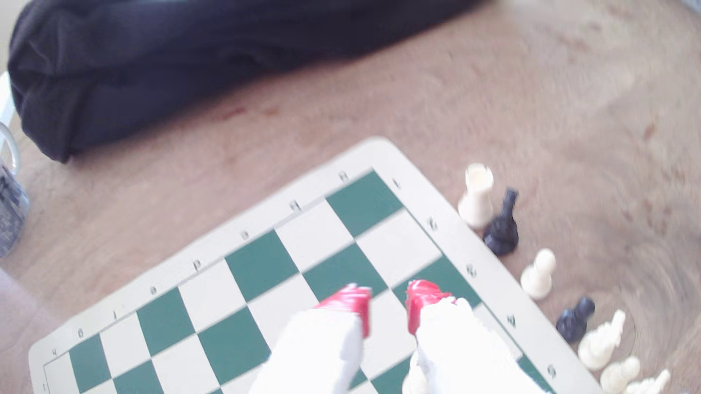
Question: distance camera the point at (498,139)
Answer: 30.1 cm from the camera.

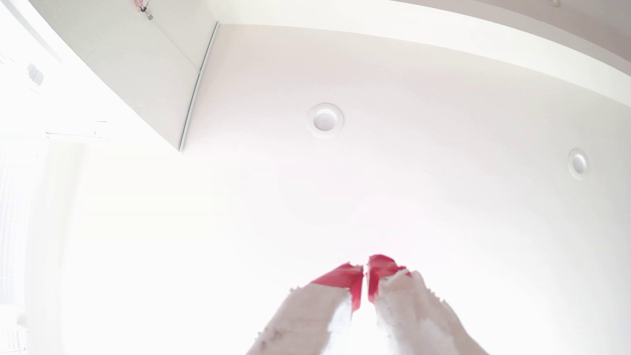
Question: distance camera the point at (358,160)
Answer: 103.1 cm from the camera.

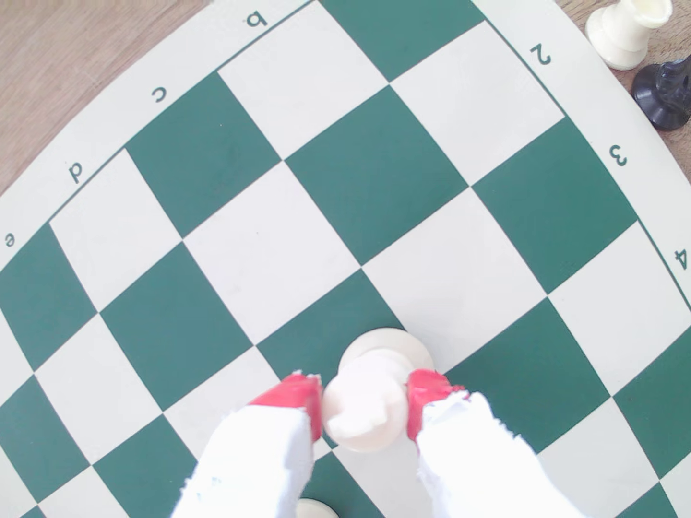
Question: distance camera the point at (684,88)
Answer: 13.0 cm from the camera.

